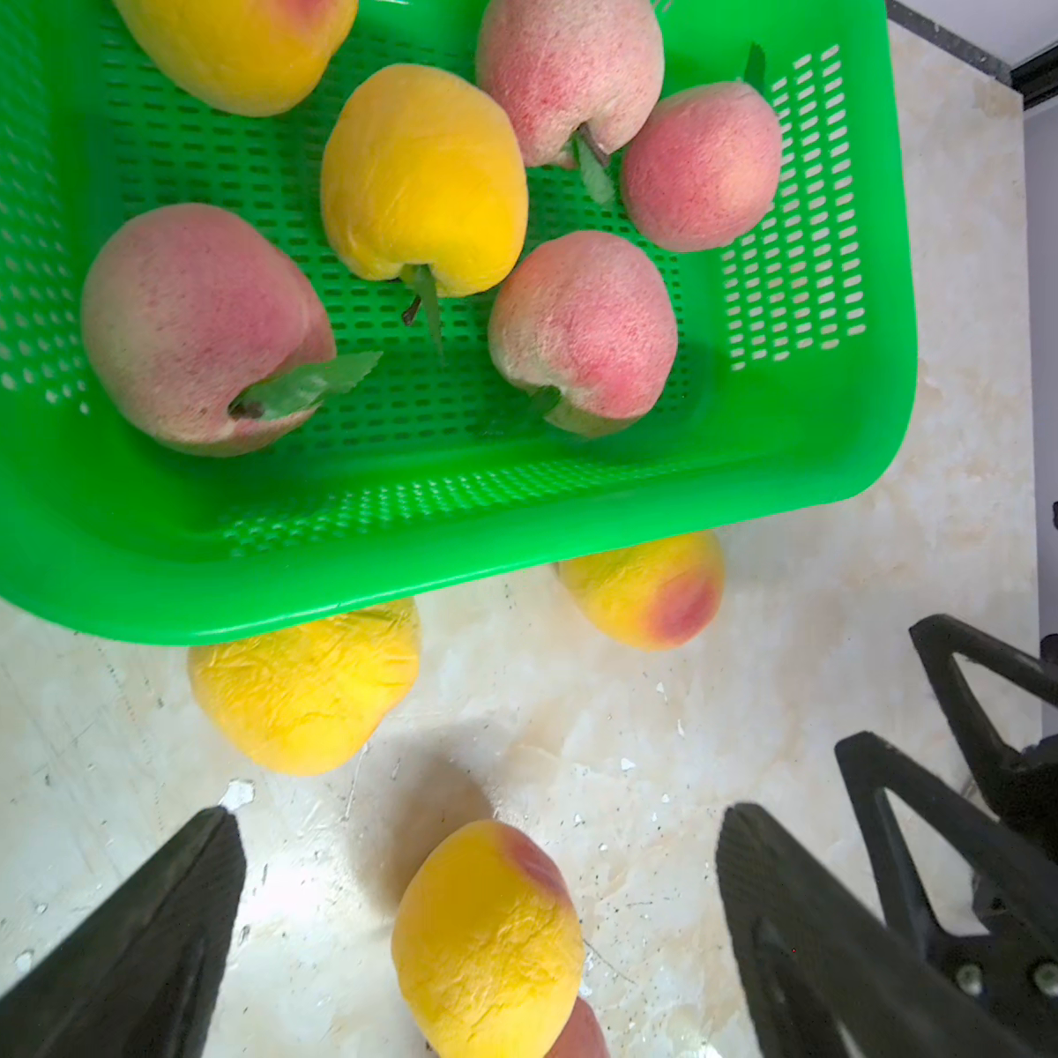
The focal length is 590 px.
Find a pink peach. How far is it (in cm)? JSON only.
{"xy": [204, 314], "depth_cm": 16.3}
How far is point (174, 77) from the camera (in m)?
0.20
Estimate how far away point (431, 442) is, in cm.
26.9
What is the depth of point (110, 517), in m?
0.16
